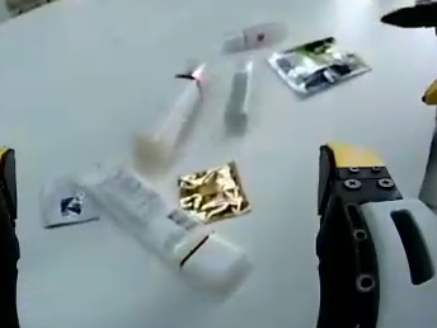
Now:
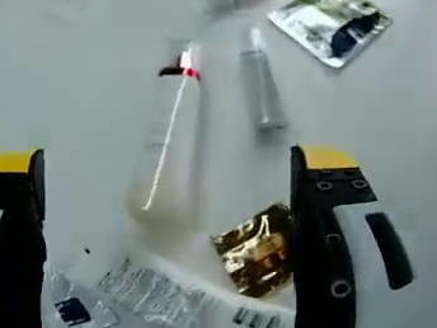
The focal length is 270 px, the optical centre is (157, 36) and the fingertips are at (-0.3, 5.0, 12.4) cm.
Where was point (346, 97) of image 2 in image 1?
[303, 114]
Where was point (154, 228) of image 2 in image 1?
[144, 160]
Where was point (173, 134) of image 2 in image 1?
[174, 113]
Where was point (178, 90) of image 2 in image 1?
[186, 90]
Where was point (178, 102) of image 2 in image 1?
[179, 94]
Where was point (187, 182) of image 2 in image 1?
[173, 143]
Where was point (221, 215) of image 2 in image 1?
[189, 164]
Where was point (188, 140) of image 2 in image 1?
[182, 120]
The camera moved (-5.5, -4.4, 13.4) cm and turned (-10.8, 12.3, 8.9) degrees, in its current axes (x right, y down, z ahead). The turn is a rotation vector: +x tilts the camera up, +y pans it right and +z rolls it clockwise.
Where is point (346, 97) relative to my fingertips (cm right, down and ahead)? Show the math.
In image 1: (303, 114)
Lens distortion: too large to triangulate
Depth ≈ 20.7 cm
Right of the camera ≈ 18.0 cm
Down from the camera ≈ 5.8 cm
From the fingertips = (right, down, depth) - fingertips = (18.0, 5.8, 20.7) - (-0.3, 5.0, 12.4) = (18.3, 0.8, 8.3) cm
Between the fingers? no
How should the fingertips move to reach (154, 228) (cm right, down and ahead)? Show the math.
In image 1: (144, 160)
Lens distortion: too large to triangulate
Depth ≈ 16.0 cm
Right of the camera ≈ -0.2 cm
Down from the camera ≈ 13.9 cm
From the fingertips = (right, down, depth) - fingertips = (-0.2, 13.9, 16.0) - (-0.3, 5.0, 12.4) = (0.1, 8.9, 3.6) cm
Between the fingers? no
